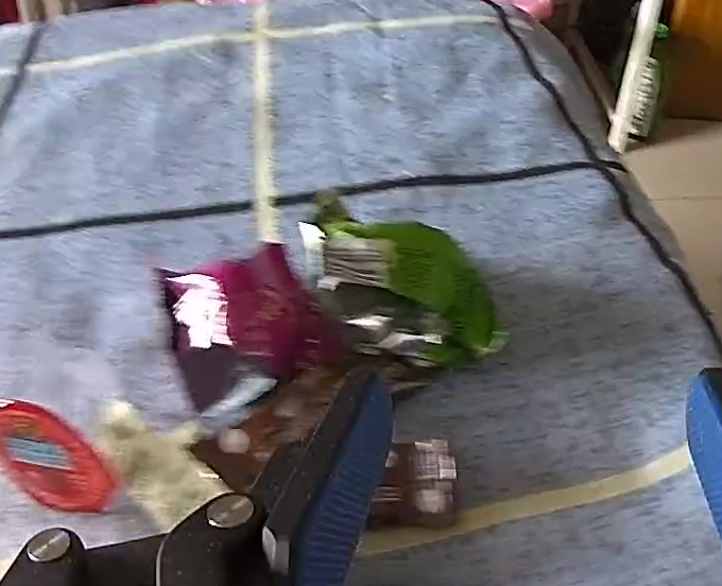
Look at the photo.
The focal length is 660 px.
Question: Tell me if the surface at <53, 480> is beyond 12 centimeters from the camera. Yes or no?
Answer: Yes

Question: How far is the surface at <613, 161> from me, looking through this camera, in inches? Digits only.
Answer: 12.1

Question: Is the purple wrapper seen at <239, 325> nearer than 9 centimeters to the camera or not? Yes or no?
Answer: No

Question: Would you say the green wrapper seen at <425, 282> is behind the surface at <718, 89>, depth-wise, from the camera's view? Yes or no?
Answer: No

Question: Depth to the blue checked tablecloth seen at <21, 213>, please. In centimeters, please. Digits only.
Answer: 29.1

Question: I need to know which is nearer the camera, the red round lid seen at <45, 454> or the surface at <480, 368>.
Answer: red round lid seen at <45, 454>

